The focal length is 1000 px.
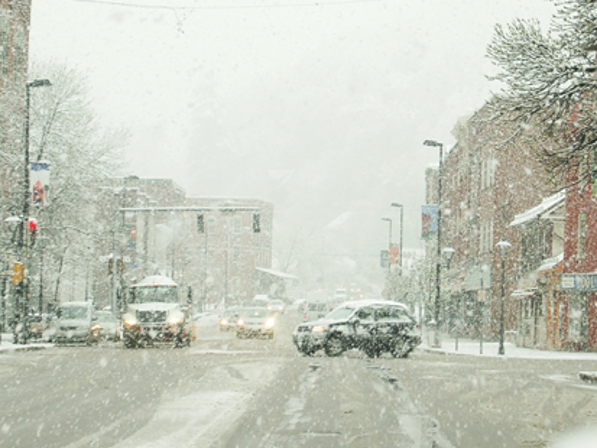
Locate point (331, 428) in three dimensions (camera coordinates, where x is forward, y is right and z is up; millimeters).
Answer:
(12157, 404, -2480)

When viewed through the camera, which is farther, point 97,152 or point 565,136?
point 97,152

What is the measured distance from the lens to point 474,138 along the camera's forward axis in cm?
6102

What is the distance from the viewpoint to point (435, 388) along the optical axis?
62.0ft

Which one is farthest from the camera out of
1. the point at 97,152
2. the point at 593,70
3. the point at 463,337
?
the point at 463,337

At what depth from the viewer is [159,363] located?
85.3ft

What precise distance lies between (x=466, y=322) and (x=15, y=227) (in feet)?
102

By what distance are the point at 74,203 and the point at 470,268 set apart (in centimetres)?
2450

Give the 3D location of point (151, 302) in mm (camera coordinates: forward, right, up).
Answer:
(38213, -5580, -2987)

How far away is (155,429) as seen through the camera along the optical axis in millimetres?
11663

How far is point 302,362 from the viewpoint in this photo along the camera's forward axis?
27.1 metres

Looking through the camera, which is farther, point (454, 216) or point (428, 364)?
point (454, 216)

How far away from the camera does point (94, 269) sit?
6042 cm

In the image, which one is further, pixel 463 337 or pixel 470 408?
pixel 463 337

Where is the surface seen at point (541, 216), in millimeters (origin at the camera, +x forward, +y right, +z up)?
(42710, 10406, 339)

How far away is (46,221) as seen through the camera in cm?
4916

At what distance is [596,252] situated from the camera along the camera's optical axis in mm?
38674

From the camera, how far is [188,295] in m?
38.2

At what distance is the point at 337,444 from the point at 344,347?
20.1m

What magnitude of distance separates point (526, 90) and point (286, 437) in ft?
20.7

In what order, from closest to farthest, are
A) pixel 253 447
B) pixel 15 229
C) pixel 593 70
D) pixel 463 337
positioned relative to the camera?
1. pixel 253 447
2. pixel 593 70
3. pixel 15 229
4. pixel 463 337

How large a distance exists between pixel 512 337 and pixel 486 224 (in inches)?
436

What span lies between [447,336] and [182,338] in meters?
29.7
